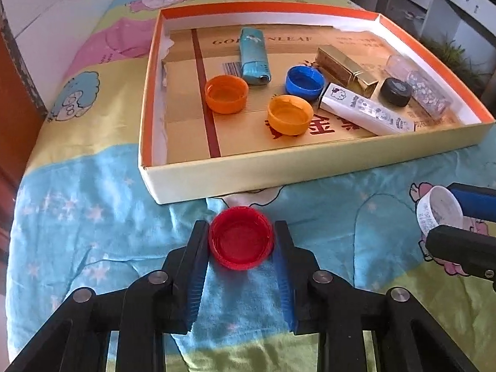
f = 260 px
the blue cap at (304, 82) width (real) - 3.0 centimetres
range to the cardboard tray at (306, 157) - 12.4 centimetres
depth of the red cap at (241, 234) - 12.3 centimetres
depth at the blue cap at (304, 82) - 19.4 centimetres
